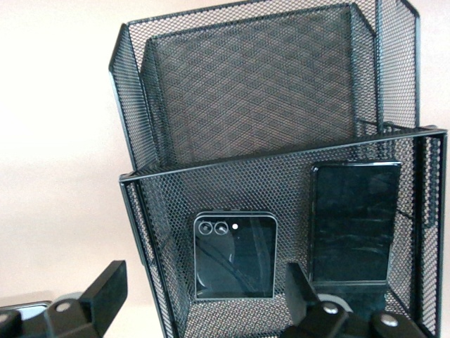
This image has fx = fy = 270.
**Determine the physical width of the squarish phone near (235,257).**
Approx. 73 millimetres

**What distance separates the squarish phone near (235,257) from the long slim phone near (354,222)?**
Approx. 108 millimetres

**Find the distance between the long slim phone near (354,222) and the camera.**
Approx. 231 millimetres

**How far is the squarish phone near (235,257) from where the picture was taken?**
Approx. 246 millimetres

